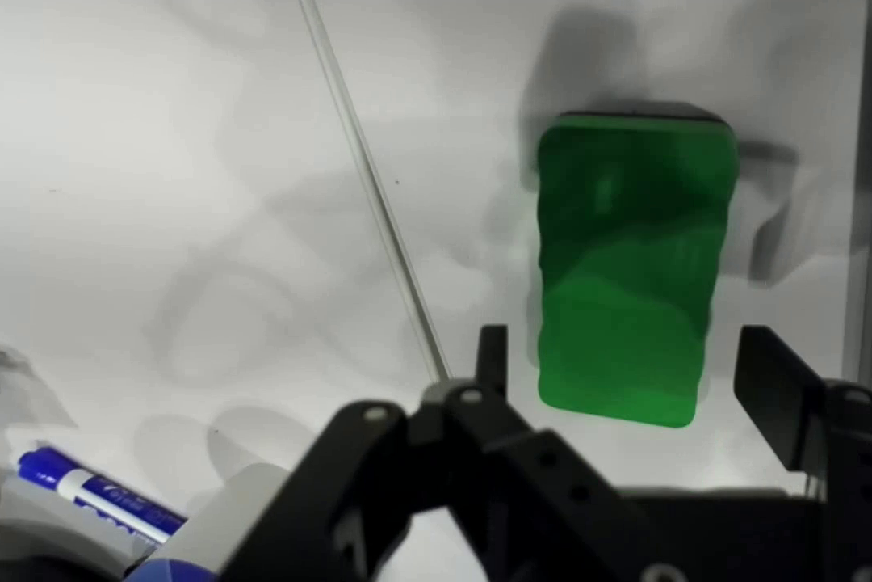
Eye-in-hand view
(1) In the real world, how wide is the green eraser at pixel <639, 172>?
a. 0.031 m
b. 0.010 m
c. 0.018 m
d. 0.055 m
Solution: d.
